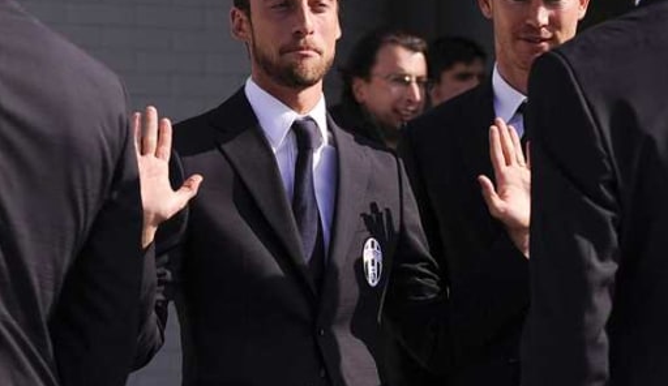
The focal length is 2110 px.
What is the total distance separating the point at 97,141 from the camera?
3.49 meters

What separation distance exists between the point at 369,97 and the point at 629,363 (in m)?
4.21

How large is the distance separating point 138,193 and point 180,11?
17.6 feet

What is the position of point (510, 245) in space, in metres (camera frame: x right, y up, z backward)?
(0.38, -0.11, -4.57)

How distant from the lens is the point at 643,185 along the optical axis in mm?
3468

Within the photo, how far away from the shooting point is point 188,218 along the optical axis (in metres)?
4.34

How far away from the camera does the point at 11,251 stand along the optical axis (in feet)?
11.1

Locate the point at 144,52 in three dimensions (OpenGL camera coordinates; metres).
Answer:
(-0.80, 0.59, -8.84)

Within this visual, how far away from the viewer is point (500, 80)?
481cm

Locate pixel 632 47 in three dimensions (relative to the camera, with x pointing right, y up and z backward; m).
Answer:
(0.50, 0.24, -3.53)

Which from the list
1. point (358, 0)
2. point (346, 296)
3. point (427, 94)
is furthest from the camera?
point (358, 0)

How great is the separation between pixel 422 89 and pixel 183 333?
3366mm

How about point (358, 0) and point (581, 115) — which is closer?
point (581, 115)

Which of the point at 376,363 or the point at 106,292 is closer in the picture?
the point at 106,292

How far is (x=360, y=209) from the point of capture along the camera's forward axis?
4471 mm

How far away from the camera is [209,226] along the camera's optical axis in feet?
14.2

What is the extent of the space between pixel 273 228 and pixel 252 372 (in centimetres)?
30

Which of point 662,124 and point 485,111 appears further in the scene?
point 485,111

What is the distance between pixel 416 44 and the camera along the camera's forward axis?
7703 mm

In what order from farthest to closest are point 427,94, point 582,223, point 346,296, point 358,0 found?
point 358,0 > point 427,94 > point 346,296 > point 582,223

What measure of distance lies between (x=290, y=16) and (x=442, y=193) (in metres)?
0.58

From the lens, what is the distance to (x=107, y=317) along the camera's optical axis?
11.6ft

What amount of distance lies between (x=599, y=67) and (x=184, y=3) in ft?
18.2
